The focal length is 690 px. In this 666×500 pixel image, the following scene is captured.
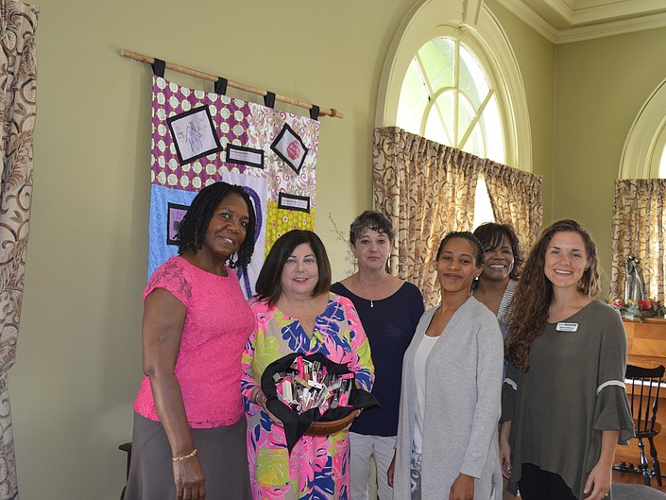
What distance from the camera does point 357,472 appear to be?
2657mm

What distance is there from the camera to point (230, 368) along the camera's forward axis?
202cm

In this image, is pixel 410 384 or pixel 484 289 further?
pixel 484 289

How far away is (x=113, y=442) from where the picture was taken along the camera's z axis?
2764 millimetres

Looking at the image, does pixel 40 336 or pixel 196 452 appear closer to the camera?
pixel 196 452

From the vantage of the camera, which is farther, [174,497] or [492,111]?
[492,111]

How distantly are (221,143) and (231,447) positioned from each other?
1542mm

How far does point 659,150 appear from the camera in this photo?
604 centimetres

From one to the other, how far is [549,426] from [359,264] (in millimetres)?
1014

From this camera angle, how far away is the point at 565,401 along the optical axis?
213 cm

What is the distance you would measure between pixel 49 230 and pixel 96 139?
41 cm

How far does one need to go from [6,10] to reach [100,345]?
4.10 ft

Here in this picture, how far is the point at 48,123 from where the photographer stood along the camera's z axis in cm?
252

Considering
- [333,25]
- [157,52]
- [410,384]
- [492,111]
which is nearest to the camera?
[410,384]

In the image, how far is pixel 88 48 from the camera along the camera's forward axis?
2.65 metres

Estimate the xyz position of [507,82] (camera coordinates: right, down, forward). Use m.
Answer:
(1.47, -1.41, 5.75)

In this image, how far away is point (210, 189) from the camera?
210cm

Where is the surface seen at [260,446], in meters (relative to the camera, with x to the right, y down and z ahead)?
(-0.23, 0.62, 2.17)

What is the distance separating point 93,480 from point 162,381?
1115 mm

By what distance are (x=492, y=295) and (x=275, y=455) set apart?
1.23 meters

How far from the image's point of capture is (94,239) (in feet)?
8.80

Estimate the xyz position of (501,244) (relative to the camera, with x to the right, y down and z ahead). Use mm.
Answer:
(715, -24, 2902)

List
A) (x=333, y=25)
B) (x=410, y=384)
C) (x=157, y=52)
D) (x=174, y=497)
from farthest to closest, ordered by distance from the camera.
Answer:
(x=333, y=25) > (x=157, y=52) > (x=410, y=384) > (x=174, y=497)
